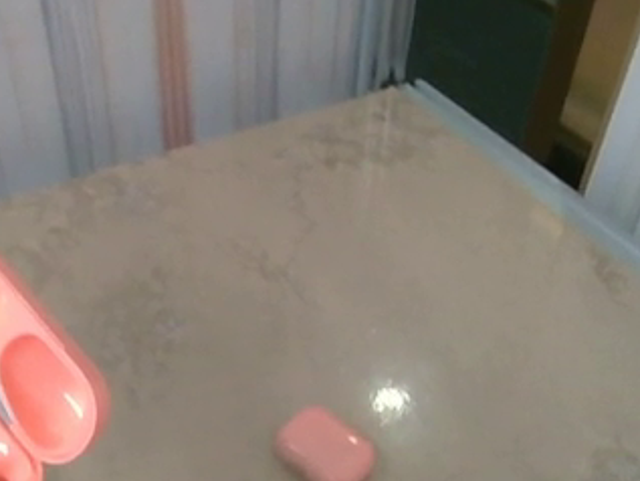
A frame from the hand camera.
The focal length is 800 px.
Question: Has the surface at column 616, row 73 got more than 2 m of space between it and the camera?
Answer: No

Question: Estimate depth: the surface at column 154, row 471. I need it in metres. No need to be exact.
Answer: Around 0.50 m

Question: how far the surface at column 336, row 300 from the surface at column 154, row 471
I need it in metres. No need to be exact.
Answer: Around 0.21 m

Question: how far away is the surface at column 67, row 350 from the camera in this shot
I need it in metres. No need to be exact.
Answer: Around 0.16 m

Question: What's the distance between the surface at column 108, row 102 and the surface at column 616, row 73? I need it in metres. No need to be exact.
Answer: Around 0.48 m

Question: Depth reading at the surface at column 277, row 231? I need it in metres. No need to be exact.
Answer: Around 0.70 m

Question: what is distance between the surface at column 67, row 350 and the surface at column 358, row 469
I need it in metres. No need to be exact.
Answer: Around 0.37 m

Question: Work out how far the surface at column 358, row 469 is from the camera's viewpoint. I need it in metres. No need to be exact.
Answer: Around 0.50 m

